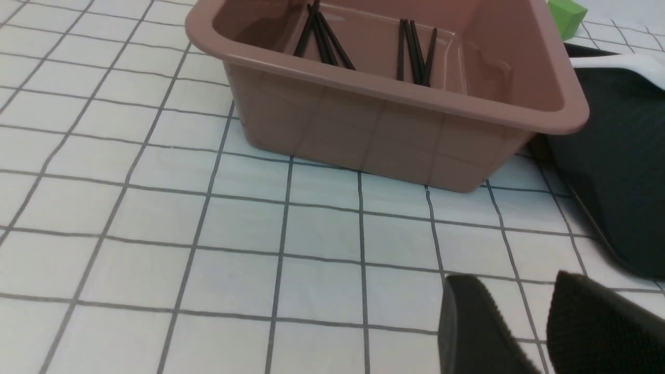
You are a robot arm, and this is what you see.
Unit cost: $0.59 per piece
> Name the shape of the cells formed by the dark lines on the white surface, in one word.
Square
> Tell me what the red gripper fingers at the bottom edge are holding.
The fingers are black, not red, and no held object is visible.
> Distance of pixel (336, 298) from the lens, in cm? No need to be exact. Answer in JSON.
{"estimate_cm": 24}
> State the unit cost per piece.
The unit cost is $0.59 per piece.
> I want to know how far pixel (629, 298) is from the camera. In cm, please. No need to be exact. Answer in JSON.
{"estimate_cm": 27}
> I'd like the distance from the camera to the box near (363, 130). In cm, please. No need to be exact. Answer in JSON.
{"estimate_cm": 27}
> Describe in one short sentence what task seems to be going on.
A robot gripper seems to be sorting or picking up thin black sticks kept in a bin.
